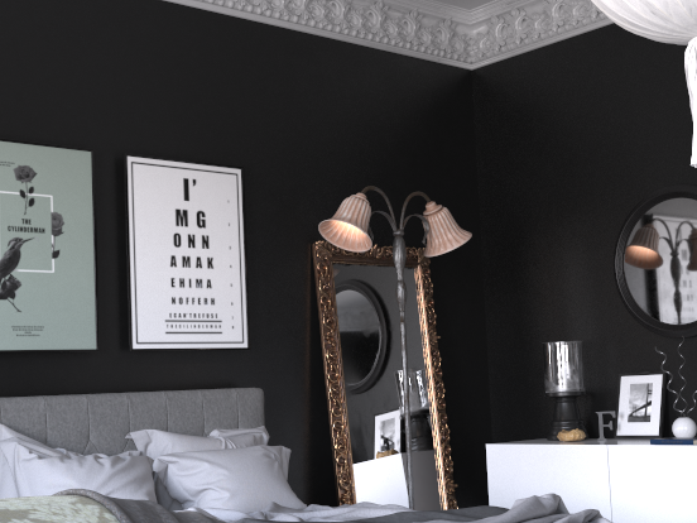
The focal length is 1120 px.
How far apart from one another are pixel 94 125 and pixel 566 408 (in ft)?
11.0

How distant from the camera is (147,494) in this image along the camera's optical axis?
517 cm

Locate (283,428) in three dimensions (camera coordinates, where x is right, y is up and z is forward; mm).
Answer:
(-387, -998, 6648)

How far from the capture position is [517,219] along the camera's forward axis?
25.4ft

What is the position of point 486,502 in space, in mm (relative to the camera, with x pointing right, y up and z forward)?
(960, -1670, 7716)

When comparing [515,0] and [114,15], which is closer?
[114,15]

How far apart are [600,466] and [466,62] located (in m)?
3.19

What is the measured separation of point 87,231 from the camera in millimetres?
5903

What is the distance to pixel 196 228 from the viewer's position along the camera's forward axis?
6.35 meters

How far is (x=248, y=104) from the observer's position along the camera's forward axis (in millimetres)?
6763

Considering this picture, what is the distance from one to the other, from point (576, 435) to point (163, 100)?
315cm

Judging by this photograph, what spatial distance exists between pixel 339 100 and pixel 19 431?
3037 millimetres

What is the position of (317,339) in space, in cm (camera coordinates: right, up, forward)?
(-19, -48, 690)

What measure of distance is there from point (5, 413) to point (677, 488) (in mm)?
3493

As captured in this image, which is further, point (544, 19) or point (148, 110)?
point (544, 19)

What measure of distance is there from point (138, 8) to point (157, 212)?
3.83 ft

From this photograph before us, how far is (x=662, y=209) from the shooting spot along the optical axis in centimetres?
683

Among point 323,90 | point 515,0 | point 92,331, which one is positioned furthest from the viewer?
point 515,0

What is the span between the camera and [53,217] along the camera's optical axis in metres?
5.78

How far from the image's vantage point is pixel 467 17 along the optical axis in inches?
316

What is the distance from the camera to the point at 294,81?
7.02 meters

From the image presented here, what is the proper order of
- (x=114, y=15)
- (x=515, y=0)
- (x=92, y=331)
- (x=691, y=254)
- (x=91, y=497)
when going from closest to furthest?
1. (x=91, y=497)
2. (x=92, y=331)
3. (x=114, y=15)
4. (x=691, y=254)
5. (x=515, y=0)

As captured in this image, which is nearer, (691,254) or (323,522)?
(323,522)
